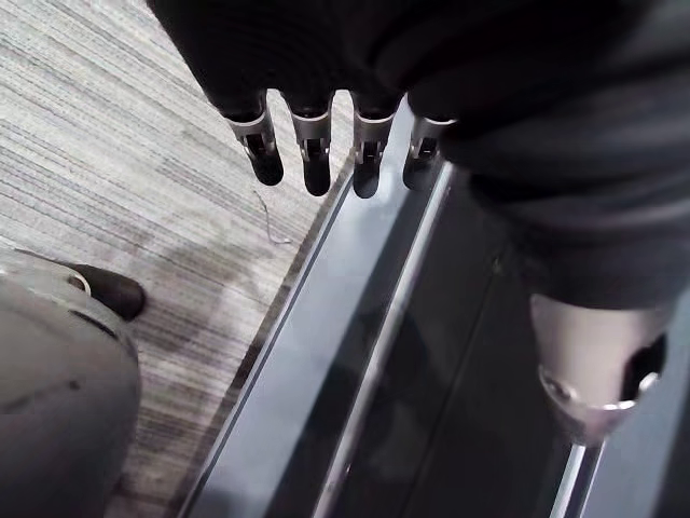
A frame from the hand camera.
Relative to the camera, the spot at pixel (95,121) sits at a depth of 19.1 in.
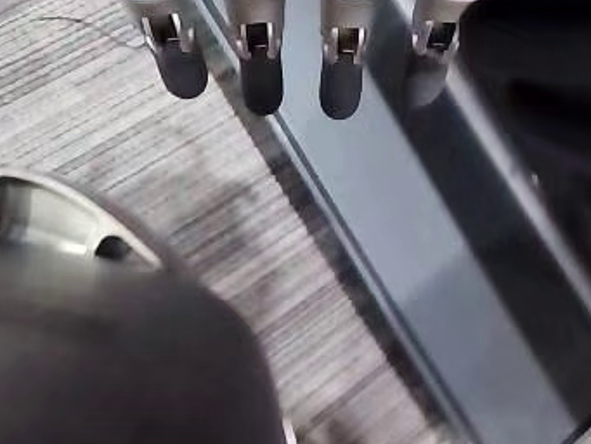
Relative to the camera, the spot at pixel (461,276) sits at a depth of 19.2 in.
